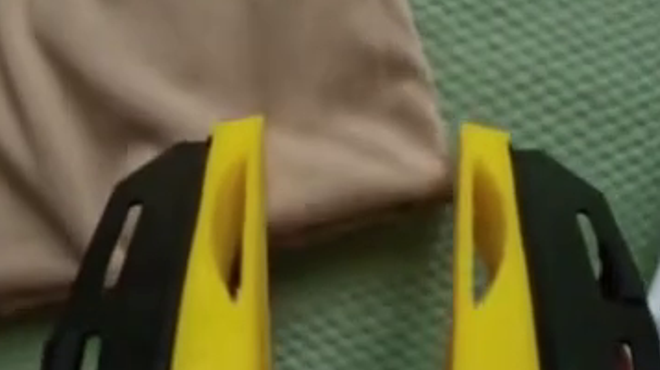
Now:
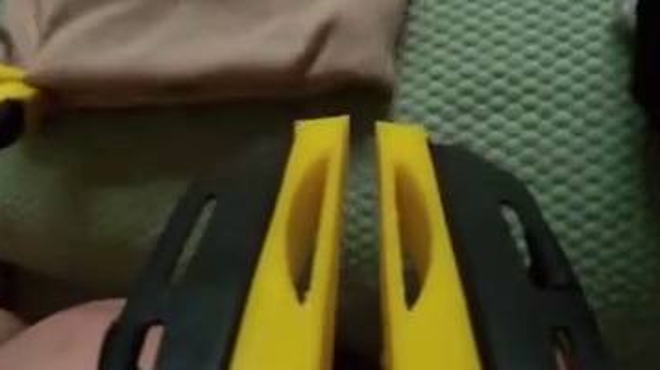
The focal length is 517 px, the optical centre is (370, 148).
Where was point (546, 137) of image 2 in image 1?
out of view
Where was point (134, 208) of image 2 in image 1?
out of view
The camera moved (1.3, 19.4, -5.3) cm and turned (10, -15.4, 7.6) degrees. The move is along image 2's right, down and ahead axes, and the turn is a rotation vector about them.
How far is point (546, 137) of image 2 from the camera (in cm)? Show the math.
Same point in image 1: out of view, so can't triangulate
Depth ≈ 20.2 cm
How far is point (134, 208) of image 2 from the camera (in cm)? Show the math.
Same point in image 1: out of view, so can't triangulate
Depth ≈ 25.8 cm
